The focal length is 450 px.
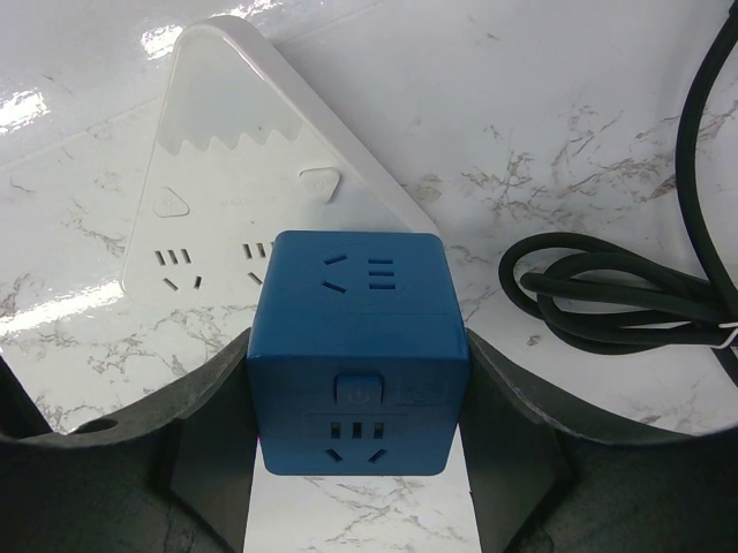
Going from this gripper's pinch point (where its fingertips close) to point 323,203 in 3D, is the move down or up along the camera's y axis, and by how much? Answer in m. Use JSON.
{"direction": "up", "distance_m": 0.050}

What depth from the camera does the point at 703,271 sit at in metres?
0.210

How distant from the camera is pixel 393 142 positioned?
8.09 inches

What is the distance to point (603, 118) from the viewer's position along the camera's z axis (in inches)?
7.56

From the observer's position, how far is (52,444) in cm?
6.2

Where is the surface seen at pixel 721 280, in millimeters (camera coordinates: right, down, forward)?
(150, 1, 189)

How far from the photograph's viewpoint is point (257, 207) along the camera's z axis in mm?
181

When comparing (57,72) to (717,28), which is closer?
(717,28)

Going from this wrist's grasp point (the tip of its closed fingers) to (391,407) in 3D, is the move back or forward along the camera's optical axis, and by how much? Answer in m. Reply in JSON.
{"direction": "back", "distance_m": 0.022}

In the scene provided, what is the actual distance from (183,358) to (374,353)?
184mm

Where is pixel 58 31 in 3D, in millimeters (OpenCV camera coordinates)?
(-141, -113, 204)

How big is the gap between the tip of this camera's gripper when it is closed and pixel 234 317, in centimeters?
12.2

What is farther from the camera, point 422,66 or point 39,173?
point 39,173

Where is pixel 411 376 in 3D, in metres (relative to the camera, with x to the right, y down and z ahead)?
(0.012, 0.026, 0.120)

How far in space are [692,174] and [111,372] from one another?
0.321 meters

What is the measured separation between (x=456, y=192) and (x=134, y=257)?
149mm

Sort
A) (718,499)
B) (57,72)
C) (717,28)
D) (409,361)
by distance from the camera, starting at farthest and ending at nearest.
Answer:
(57,72) → (717,28) → (409,361) → (718,499)

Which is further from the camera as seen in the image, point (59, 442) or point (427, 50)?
point (427, 50)

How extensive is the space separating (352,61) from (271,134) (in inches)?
2.26

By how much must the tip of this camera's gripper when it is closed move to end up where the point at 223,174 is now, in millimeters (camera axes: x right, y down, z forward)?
(-54, -61, 27)

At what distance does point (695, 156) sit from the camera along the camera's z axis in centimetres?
19.3

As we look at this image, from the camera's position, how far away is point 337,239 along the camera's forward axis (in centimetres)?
15.3

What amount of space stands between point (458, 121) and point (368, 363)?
12.9 cm

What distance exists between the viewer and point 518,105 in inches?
7.64

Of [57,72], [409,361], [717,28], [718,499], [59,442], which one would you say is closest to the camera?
[718,499]

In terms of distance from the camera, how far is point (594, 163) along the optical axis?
199 millimetres

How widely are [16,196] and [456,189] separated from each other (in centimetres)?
22.9
